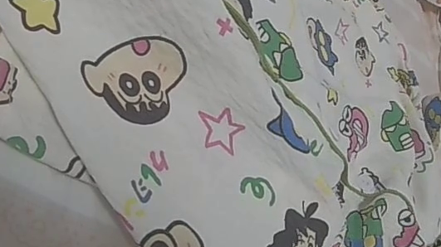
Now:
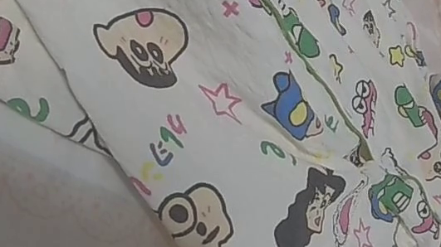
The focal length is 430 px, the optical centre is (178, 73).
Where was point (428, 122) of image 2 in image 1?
[417, 144]
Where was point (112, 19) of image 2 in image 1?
[102, 54]
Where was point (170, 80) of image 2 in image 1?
[160, 114]
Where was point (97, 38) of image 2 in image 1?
[84, 76]
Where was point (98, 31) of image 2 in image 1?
[85, 68]
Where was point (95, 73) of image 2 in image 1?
[81, 111]
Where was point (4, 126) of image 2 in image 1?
[4, 163]
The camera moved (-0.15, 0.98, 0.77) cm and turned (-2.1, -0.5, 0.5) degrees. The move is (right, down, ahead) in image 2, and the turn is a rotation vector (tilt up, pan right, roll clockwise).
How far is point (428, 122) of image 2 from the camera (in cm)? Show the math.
In image 1: (417, 144)
Lens distortion: too large to triangulate
Depth ≈ 38.7 cm
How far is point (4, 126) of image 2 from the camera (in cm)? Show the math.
In image 1: (4, 163)
Lens distortion: too large to triangulate
Depth ≈ 14.5 cm
